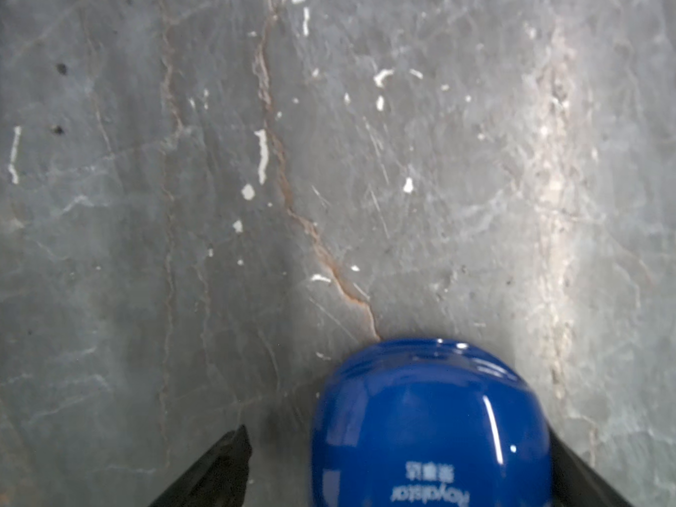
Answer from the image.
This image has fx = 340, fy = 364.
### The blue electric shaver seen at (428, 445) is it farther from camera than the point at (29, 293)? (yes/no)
No.

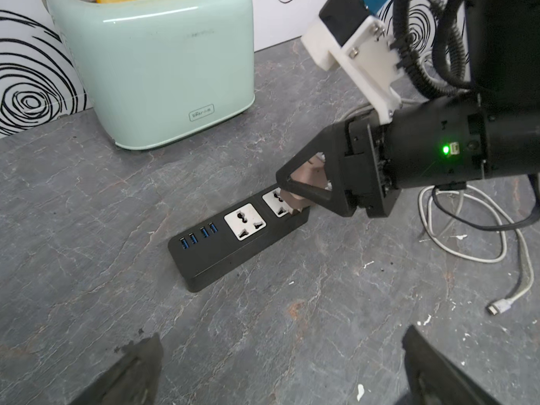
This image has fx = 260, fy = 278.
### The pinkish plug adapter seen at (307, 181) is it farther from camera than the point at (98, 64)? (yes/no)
No.

